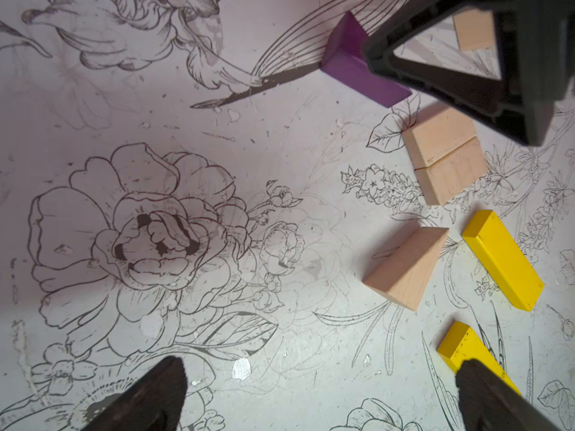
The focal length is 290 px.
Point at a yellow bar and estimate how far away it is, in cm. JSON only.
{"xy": [487, 238], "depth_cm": 24.1}
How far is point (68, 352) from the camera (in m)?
0.147
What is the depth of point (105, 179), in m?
0.155
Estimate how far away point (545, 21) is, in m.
0.076
